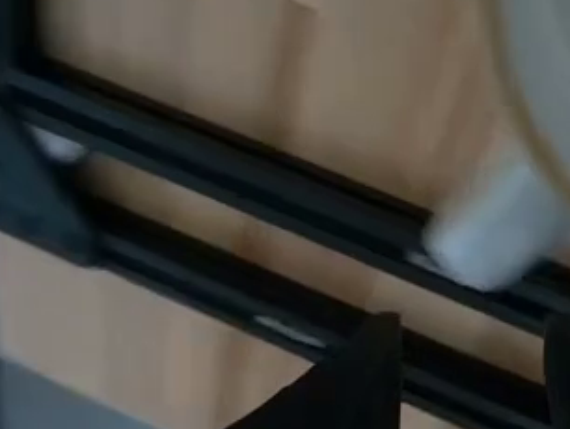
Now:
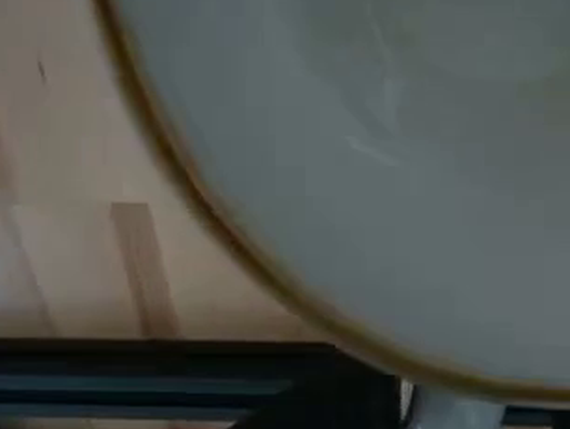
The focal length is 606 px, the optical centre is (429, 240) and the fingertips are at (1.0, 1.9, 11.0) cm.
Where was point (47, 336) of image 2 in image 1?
[174, 105]
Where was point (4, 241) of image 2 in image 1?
out of view
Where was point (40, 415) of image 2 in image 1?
[141, 166]
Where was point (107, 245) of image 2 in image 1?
[265, 37]
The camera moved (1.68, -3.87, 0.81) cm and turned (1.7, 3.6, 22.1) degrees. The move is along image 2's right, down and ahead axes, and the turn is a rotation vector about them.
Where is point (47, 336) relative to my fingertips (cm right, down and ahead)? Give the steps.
In image 1: (174, 105)
Lens distortion: small
Corrected for the turn = (174, 105) rotated by (-1.7, -3.6, -22.1) degrees = (100, 235)
Disparity in y = 235 - 336 = -101 px
Pixels from centre = 235 - 240 = -5 px
Depth = (focal length * move down - pixels from centre * move ahead) / disparity = (606 * (-3.87) - (-5) * 0.81) / (-101) = (-2345.22 - (-4.05)) / (-101) = -2341.17 / (-101) = 23.2 cm
Right of the camera: about -14.8 cm
Down from the camera: about 3.7 cm
Offset = (right, down, depth) - fingertips = (-14.8, 3.7, 23.2) - (1.0, 1.9, 11.0) = (-15.8, 1.8, 12.2) cm
Would the fingertips close on that exact spot? no
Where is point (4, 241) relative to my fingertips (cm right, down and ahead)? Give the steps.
In image 1: out of view, so can't triangulate
Depth by eye: about 20.9 cm
Right of the camera: about -14.9 cm
Down from the camera: about 0.0 cm
Offset = (right, down, depth) - fingertips = (-14.9, 0.0, 20.9) - (1.0, 1.9, 11.0) = (-15.9, -1.9, 9.9) cm
Would the fingertips close on that exact spot? no
